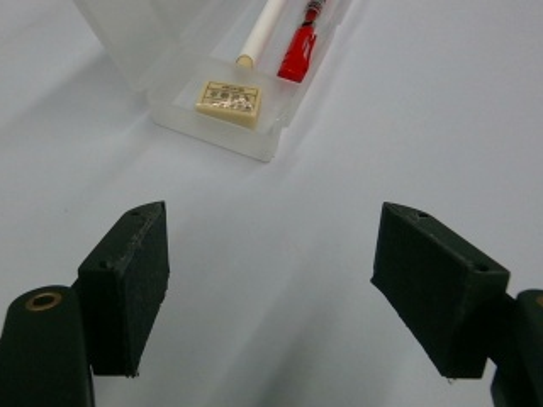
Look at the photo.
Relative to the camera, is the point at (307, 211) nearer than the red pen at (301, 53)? yes
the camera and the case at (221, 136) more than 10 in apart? no
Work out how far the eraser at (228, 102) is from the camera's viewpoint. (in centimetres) Close to 19.3 cm.
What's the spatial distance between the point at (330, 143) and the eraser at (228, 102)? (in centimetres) Estimated: 5.9 cm.
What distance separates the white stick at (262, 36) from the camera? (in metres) It's about 0.229 m away.
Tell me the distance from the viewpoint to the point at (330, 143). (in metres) Roughly 0.203 m from the viewpoint.
